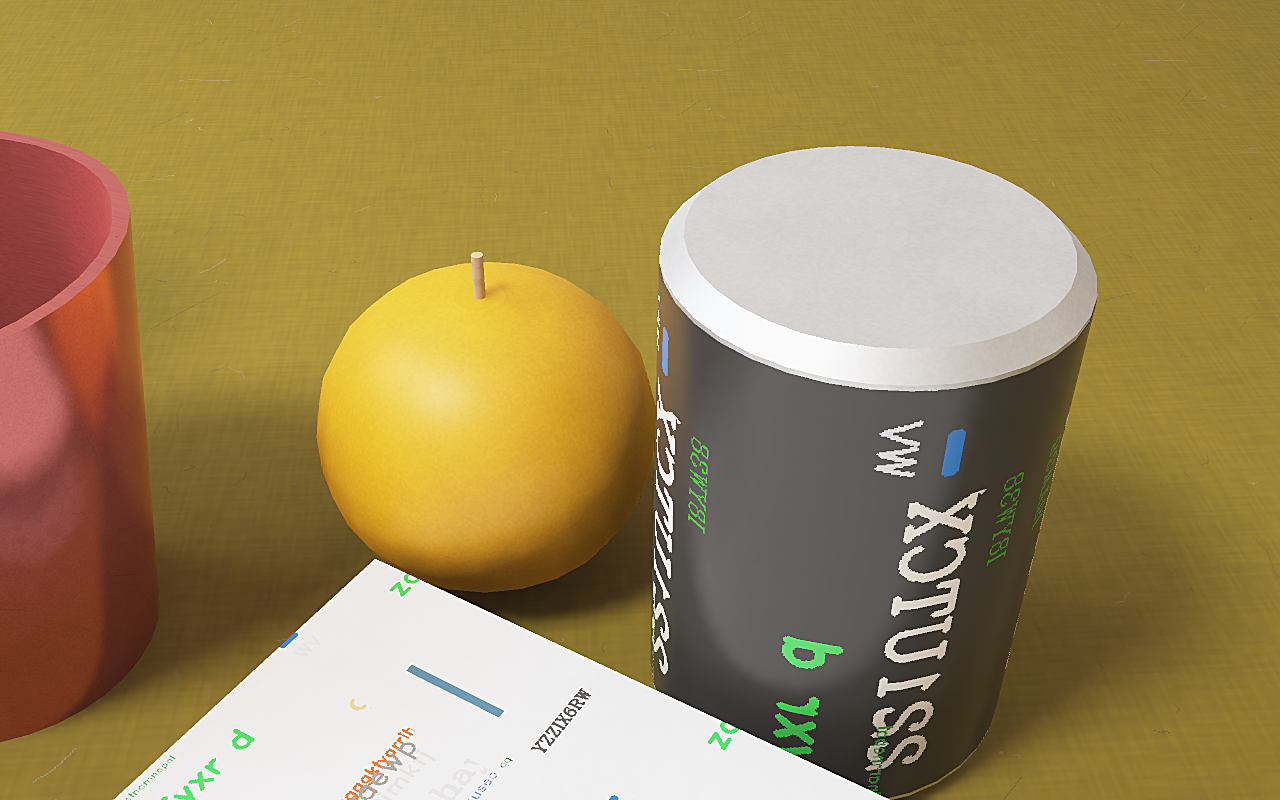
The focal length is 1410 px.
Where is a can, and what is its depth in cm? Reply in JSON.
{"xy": [857, 450], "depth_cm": 22.0}
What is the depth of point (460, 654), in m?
0.273
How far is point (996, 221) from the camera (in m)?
0.243
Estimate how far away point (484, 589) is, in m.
0.304
